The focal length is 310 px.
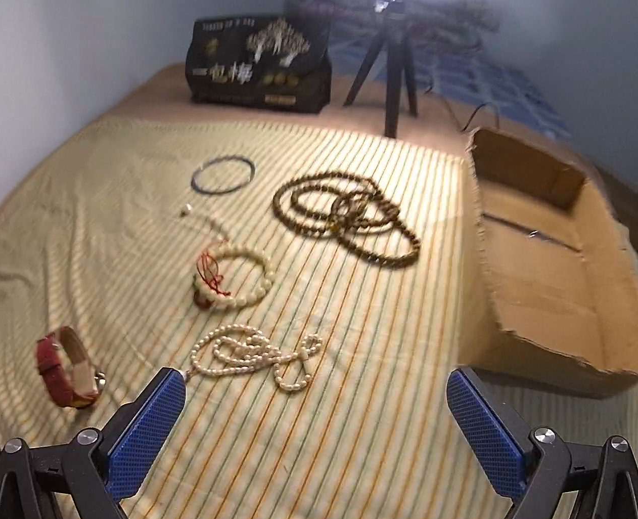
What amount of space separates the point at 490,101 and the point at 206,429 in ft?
2.67

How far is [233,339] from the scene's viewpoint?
0.666 ft

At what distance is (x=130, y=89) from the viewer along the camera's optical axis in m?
0.53

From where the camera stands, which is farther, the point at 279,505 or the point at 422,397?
the point at 422,397

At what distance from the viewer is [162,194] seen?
0.988 ft

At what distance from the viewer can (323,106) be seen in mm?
446

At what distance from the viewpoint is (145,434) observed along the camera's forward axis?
6.8 cm

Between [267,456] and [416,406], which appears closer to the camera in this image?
[267,456]

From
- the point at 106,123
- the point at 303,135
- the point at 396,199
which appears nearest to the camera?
the point at 396,199

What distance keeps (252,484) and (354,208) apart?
0.23m

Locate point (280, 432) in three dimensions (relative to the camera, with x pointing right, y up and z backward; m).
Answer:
(-0.023, -0.103, -0.165)

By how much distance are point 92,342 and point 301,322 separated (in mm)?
171

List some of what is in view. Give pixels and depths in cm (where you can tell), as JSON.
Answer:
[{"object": "thin dark bangle", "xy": [223, 173]}, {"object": "small pearl pendant", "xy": [186, 210], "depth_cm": 27.9}, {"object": "open cardboard box", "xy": [571, 307], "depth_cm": 21.5}, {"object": "ring-light tripod", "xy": [393, 70]}, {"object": "long dark brown bead strand", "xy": [348, 219]}, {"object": "white pearl necklace", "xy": [255, 354]}]

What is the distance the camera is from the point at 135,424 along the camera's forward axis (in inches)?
2.60

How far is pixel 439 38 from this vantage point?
0.86 m

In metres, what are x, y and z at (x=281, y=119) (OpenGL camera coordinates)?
(-0.053, 0.202, -0.415)

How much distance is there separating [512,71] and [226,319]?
1.49 m

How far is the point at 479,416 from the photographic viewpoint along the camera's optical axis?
0.08m
